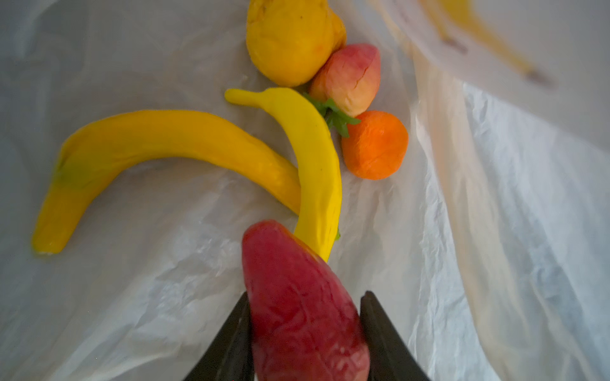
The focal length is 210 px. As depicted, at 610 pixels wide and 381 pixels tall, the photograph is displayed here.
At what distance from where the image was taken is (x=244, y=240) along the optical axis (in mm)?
91

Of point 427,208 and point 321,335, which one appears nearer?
point 321,335

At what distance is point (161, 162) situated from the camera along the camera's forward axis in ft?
0.47

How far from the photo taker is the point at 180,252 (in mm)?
147

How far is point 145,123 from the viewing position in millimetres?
121

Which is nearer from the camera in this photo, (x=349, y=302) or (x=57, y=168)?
(x=349, y=302)

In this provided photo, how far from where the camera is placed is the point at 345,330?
0.229 ft

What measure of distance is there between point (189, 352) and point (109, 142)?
0.458 ft

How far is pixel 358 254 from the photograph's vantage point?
0.702 feet

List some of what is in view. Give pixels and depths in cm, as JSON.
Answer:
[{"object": "round orange", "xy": [374, 145], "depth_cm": 17.9}]

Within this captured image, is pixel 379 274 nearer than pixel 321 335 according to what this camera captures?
No

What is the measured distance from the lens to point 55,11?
12.1cm

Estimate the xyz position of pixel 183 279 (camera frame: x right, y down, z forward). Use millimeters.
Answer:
(-87, 62, 148)

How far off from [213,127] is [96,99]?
2.79 inches

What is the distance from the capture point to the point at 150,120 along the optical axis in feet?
0.40

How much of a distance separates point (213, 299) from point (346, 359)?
12.6 centimetres

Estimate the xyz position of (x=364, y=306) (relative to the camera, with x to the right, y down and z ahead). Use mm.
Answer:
(19, 40, 74)

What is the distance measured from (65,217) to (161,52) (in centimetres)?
10.9
